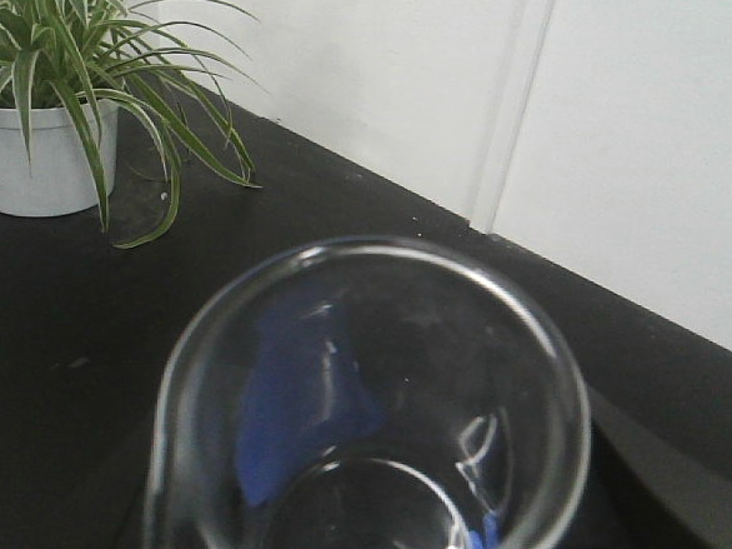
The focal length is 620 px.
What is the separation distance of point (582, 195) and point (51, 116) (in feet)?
1.85

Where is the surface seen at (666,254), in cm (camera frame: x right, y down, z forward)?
(31.7, -2.2, 65.4)

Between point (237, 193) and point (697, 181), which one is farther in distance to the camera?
point (237, 193)

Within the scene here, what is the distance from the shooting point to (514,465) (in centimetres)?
10.1

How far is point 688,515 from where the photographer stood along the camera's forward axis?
2.92 inches

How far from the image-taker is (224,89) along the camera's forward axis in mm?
1082

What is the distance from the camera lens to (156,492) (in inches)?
3.40

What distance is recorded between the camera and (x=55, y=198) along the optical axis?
2.216ft

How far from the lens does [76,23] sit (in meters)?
0.59

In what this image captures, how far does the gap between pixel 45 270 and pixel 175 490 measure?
599mm

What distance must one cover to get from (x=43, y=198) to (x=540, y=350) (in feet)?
2.26

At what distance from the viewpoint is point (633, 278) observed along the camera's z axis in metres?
0.69

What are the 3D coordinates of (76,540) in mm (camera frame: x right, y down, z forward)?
(-34, 31, 75)

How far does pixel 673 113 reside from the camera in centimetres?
59.8

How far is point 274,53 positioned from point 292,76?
52mm

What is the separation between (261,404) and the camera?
0.11 meters

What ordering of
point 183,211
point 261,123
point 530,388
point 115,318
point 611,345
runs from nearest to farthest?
point 530,388, point 115,318, point 611,345, point 183,211, point 261,123

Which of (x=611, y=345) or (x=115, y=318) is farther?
(x=611, y=345)

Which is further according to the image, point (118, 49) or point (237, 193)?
point (237, 193)

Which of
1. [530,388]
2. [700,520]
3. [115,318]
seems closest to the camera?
[700,520]

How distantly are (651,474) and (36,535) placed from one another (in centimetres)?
7.8

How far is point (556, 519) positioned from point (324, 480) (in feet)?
0.16

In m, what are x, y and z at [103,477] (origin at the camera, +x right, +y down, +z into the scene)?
(-0.036, 0.028, 0.088)
